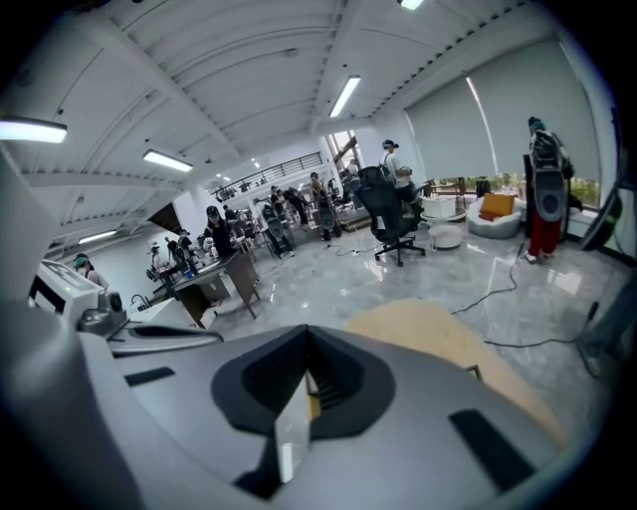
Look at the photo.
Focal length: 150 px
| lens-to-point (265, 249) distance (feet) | 13 |
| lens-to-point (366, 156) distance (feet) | 14 |
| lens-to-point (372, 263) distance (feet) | 6 |
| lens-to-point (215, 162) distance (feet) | 10 |
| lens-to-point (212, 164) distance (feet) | 10 |
